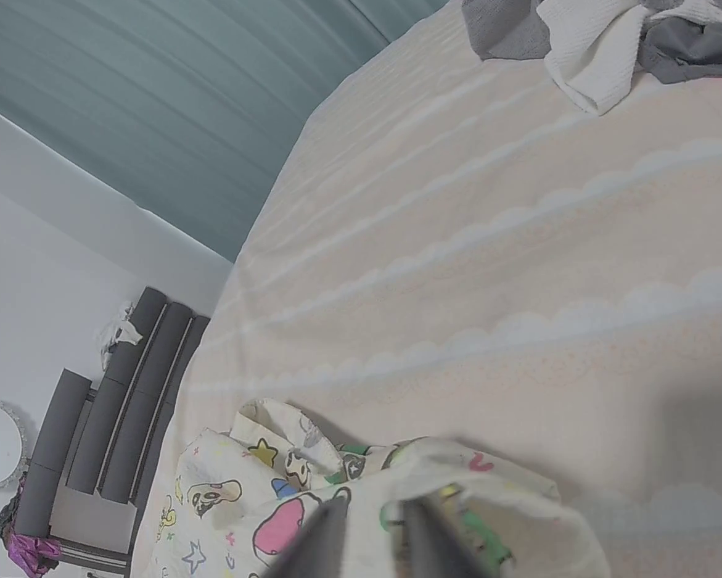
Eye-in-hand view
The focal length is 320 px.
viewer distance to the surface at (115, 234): 1674 mm
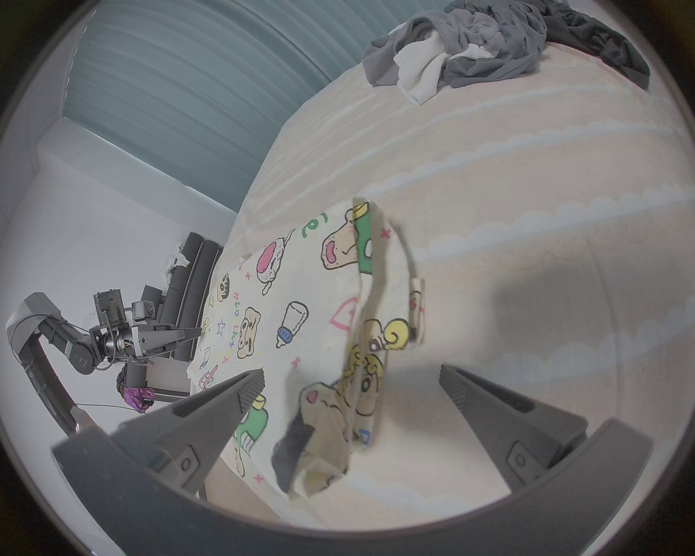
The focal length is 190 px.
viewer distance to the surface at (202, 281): 1539 mm
